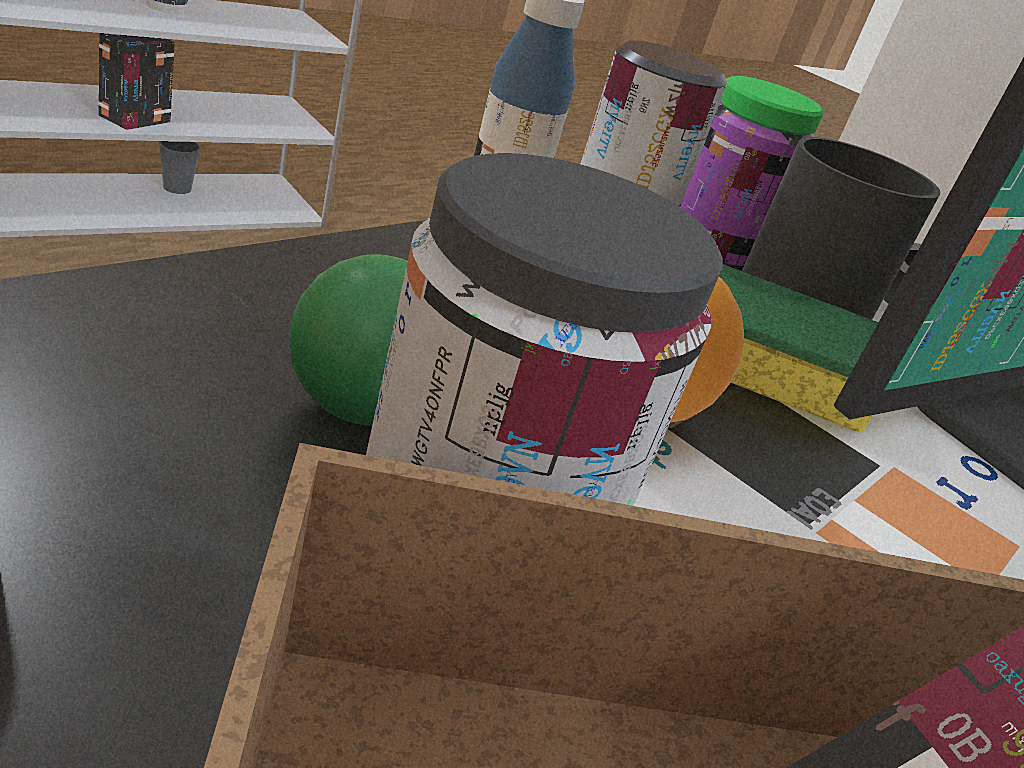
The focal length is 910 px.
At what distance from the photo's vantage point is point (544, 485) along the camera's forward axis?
0.246m

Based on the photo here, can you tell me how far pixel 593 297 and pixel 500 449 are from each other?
0.050 metres

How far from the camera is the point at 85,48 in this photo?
238.4 centimetres

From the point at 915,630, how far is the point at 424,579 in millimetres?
142

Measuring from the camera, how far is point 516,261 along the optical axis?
0.219 metres

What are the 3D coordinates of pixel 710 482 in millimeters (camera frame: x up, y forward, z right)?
(-42, 389, 85)

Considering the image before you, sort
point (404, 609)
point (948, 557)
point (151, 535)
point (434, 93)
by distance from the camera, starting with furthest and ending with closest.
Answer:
point (434, 93)
point (948, 557)
point (151, 535)
point (404, 609)

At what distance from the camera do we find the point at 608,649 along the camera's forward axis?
263mm

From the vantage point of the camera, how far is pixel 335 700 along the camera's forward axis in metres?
0.252

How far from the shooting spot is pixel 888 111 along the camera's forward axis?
2.892 feet

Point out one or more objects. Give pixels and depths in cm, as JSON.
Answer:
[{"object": "mug", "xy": [841, 224], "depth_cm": 49.0}]

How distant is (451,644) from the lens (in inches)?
10.26

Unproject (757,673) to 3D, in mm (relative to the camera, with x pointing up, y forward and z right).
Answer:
(-86, 270, 73)

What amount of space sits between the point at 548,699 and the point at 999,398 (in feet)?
1.211

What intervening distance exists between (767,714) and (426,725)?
10.7 cm

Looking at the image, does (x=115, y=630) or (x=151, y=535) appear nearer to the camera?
(x=115, y=630)

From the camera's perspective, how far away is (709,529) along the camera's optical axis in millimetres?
240

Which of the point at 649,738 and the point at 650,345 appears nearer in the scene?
the point at 650,345
